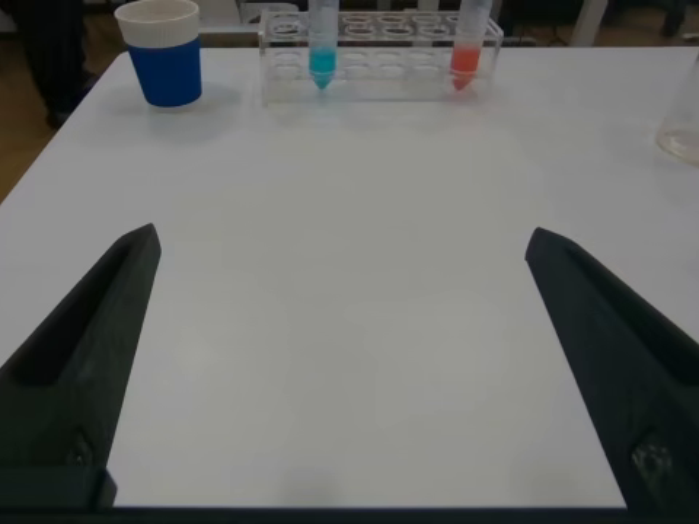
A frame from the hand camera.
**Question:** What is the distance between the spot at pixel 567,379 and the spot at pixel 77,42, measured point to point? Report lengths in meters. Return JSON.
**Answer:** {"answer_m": 2.080}

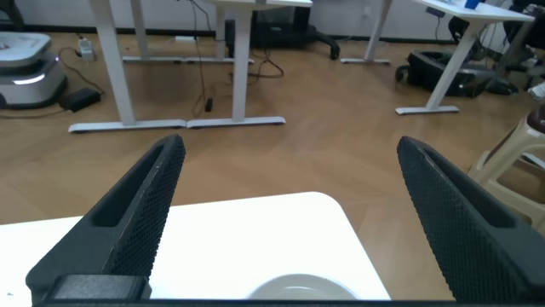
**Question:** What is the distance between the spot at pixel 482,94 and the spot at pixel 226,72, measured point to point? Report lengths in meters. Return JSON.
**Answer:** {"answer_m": 2.332}

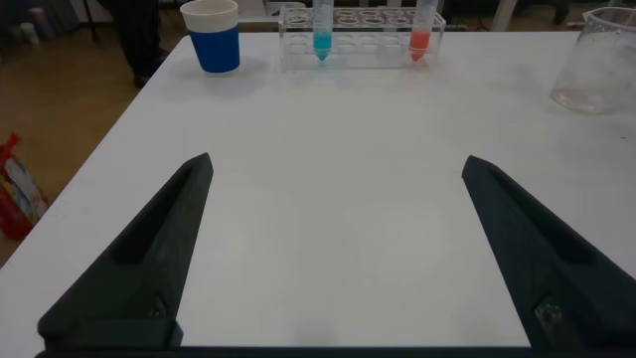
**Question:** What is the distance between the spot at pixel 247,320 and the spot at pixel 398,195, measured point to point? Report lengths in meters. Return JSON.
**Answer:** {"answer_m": 0.173}

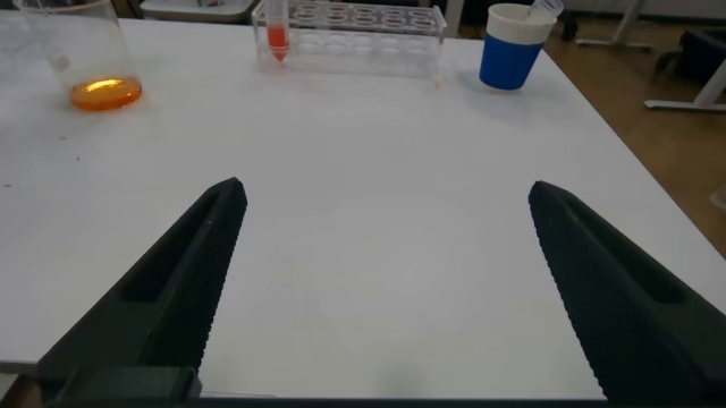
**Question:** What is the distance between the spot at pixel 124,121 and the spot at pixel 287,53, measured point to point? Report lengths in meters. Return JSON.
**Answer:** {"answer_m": 0.219}

